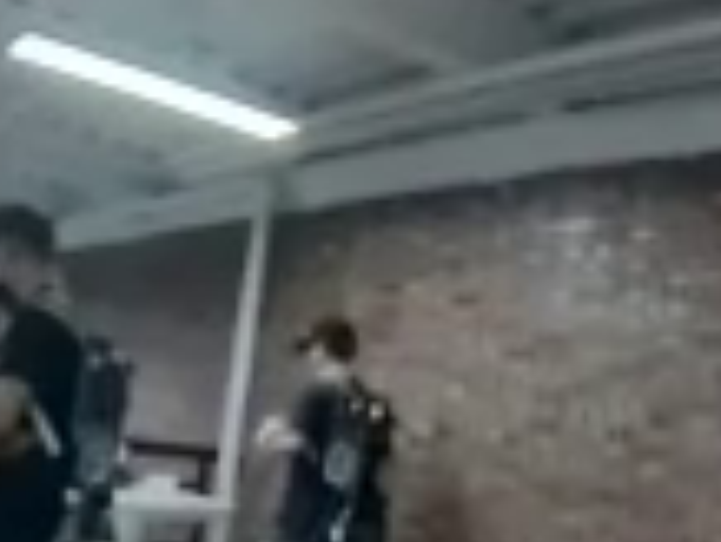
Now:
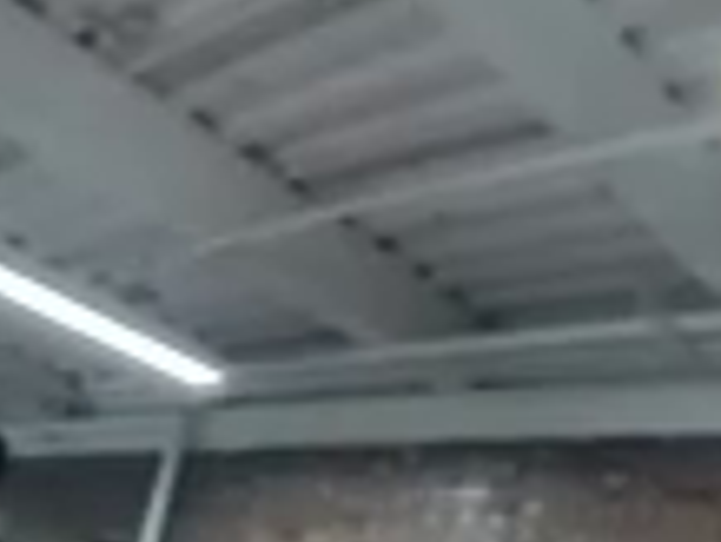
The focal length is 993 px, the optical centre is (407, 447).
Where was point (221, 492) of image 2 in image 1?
[313, 251]
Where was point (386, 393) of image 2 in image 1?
[476, 125]
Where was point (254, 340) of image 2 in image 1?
[332, 84]
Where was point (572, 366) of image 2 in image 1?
[674, 74]
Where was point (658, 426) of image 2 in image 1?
out of view
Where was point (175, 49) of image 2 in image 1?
out of view
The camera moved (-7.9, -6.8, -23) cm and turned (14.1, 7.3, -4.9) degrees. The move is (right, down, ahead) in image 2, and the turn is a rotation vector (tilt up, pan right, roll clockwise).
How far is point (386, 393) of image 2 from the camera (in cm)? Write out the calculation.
In image 1: (476, 125)
Lens distortion: too large to triangulate
Depth by eye: about 466.0 cm
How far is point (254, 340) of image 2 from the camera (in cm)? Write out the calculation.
In image 1: (332, 84)
Lens distortion: too large to triangulate
Depth by eye: about 517.5 cm
